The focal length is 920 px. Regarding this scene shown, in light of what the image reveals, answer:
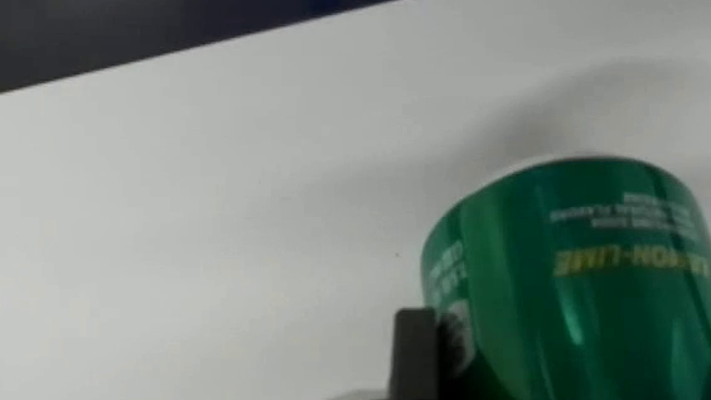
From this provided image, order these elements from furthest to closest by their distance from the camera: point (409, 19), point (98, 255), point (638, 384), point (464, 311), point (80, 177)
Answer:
point (98, 255) > point (80, 177) > point (409, 19) > point (464, 311) > point (638, 384)

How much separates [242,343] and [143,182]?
0.251 ft

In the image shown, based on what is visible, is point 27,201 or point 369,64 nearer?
point 369,64

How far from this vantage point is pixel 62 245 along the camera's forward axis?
274 mm

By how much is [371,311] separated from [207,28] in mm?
113

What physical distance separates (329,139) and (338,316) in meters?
0.07

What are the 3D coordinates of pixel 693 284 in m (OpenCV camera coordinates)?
(0.055, 0.014, 0.146)

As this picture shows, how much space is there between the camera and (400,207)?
0.27m

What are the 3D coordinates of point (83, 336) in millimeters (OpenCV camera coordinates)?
(-87, 44, 304)

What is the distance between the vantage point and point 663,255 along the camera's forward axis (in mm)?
147

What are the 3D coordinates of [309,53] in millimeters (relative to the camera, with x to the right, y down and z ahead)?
(-11, -36, 235)

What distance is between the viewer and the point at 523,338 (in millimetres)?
142

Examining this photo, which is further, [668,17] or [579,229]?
[668,17]

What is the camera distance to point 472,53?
23.8 cm

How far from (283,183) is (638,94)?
102mm

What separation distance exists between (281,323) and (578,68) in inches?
5.06

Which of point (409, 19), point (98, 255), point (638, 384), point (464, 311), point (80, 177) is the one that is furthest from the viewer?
point (98, 255)

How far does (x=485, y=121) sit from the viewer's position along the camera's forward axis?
25.3cm

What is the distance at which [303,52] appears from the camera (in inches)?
9.22

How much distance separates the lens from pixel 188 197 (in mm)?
265

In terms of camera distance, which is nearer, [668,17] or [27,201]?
[668,17]

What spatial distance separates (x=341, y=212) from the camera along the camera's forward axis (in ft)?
0.89
